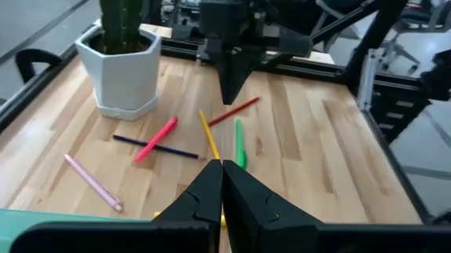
Determine how far the end effector tips are from the white plant pot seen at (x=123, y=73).
Roughly 37.3cm.
Looking at the image, is the dark blue pencil seen at (x=118, y=137) situated on the gripper's left or right?
It's left for the dark blue pencil seen at (x=118, y=137).
Is the tool tip left of the yellow-orange pencil seen at (x=202, y=115)? Yes or no?
no
Along the approach axis only, how far from the fingertips to the yellow-orange pencil seen at (x=202, y=115)?
Still 41.3cm.
How much approach distance remains between the fingertips and the dark blue pencil seen at (x=118, y=137)?
Estimated 32.9cm.
